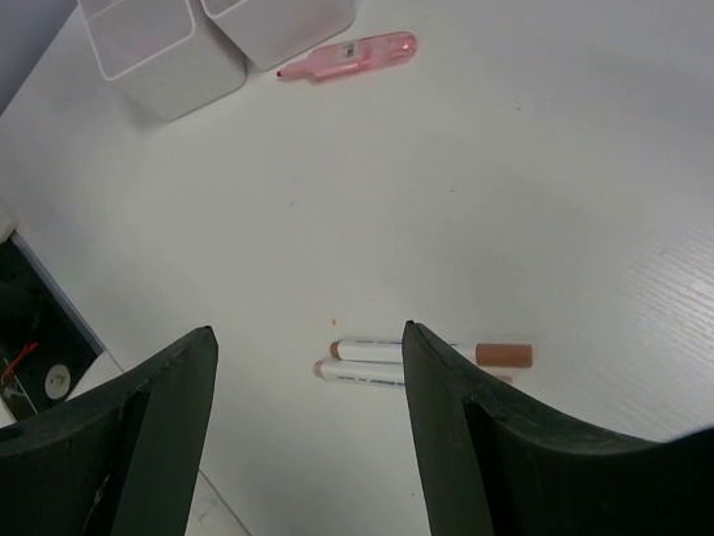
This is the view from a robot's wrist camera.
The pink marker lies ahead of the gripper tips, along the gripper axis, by 0.288m.
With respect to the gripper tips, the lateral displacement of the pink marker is 0.040m right.
